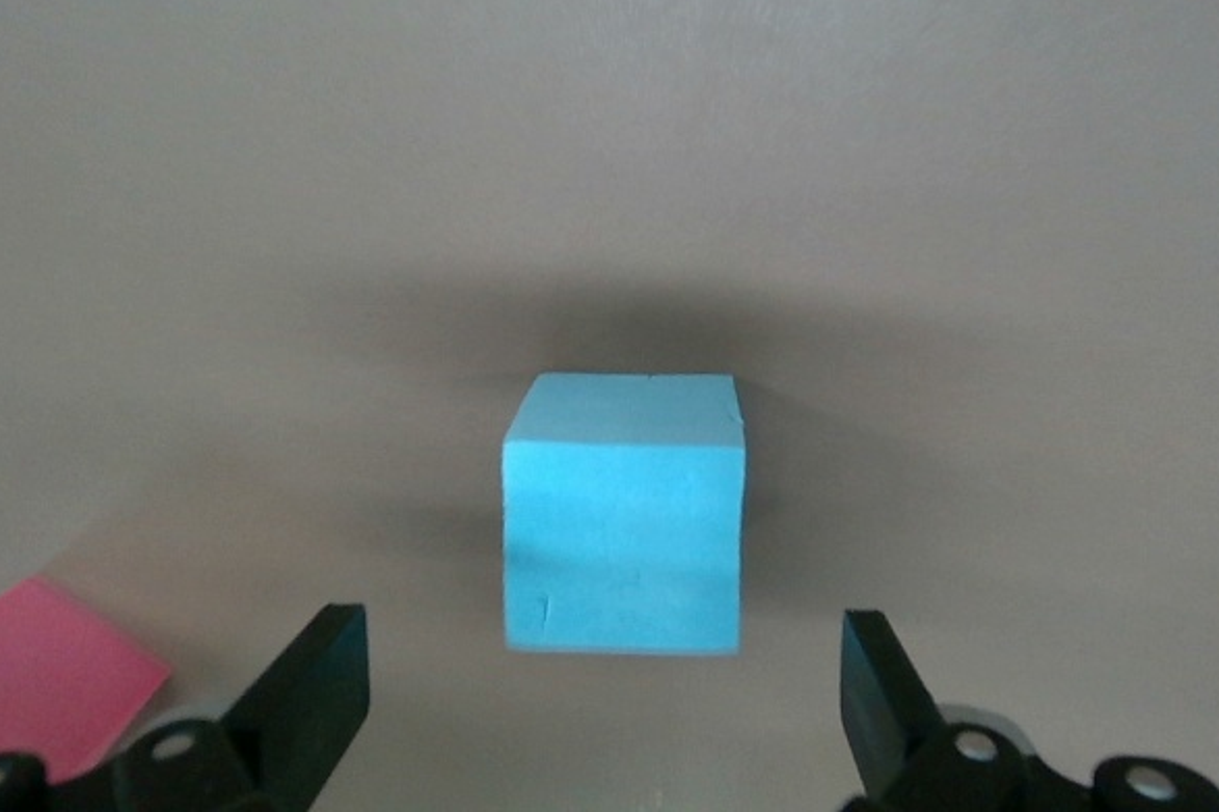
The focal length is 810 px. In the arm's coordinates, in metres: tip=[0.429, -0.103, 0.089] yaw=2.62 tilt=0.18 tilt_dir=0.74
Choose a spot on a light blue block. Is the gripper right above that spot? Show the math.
Light blue block: at (621, 464)
Where the gripper would land: (626, 525)
Offset right in the image ≈ -0.001 m
Offset up in the image ≈ 0.016 m
Image right, in the arm's axes = (cos(yaw), sin(yaw)) = (cos(2.62), sin(2.62)) = (-0.867, 0.498)
Image up, in the arm's axes = (-sin(yaw), cos(yaw)) = (-0.498, -0.867)
Move = offset right × image right + offset up × image up = -0.001 × (-0.867, 0.498) + 0.016 × (-0.498, -0.867) = (-0.007, -0.014) m
Goal = tip + move = (0.429, -0.103) + (-0.007, -0.014) = (0.422, -0.117) m
Distance to move = √((-0.007)² + (-0.014)²) = 0.016 m
Lined up (within 0.02 m)? 0.016 < 0.02, so yes
